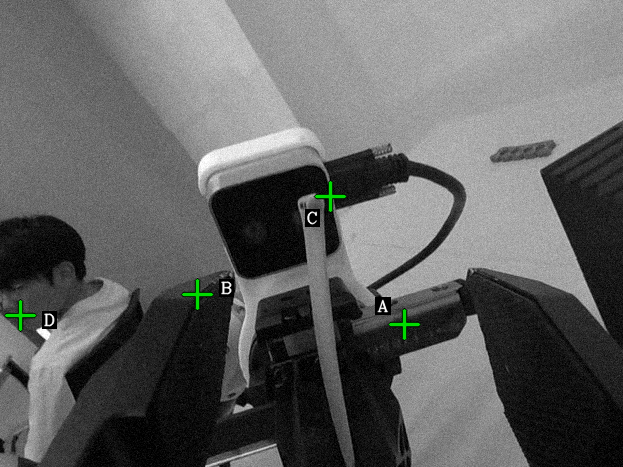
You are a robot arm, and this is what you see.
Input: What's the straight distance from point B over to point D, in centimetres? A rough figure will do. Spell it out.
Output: One hundred nine centimetres
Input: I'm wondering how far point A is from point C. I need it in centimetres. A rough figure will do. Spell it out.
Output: Five centimetres
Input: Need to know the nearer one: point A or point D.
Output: Point A
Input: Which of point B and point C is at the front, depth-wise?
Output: Point B
